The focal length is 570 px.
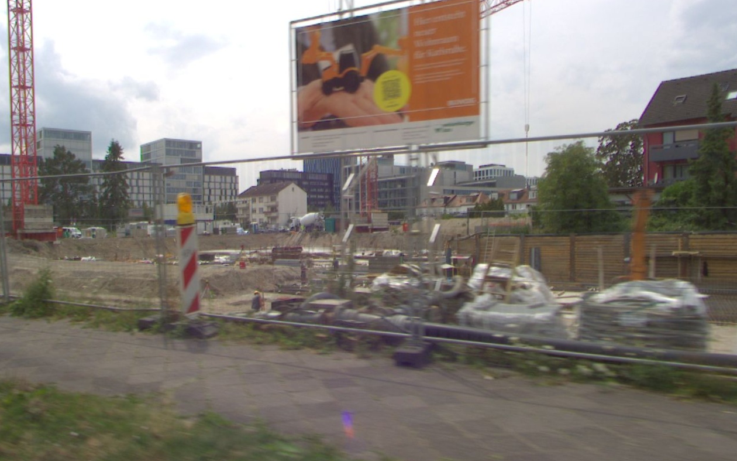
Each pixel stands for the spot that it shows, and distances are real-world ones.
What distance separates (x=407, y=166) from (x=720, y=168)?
1447 inches

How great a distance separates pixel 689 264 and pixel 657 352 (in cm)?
3313

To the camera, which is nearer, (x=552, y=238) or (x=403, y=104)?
(x=403, y=104)

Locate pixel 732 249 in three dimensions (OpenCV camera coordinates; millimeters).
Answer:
(20086, 1025, 34429)

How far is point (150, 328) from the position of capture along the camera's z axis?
6.82 meters

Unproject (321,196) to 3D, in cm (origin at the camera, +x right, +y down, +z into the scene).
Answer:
(-52, -35, 617)

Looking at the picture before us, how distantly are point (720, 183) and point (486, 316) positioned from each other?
35.0 metres

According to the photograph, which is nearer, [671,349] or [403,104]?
[671,349]

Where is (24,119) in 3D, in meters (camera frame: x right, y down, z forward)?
(-42.12, -13.08, 66.51)

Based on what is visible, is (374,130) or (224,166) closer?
(224,166)

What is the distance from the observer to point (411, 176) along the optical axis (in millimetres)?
5557

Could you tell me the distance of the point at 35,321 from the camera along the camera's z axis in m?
7.56

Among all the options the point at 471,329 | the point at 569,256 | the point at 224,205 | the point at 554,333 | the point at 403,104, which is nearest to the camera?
the point at 471,329

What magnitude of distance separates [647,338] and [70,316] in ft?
23.9

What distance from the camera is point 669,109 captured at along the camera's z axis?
52760 millimetres

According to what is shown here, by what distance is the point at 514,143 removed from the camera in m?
5.17

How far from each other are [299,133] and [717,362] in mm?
6360

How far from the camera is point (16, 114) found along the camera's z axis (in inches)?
2637

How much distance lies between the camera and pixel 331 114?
8904mm

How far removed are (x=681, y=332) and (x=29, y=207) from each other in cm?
7367

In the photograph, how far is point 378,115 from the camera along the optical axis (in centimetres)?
858

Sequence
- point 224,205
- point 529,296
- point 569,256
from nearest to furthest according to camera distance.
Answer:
point 224,205 < point 529,296 < point 569,256

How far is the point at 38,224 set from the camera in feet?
217
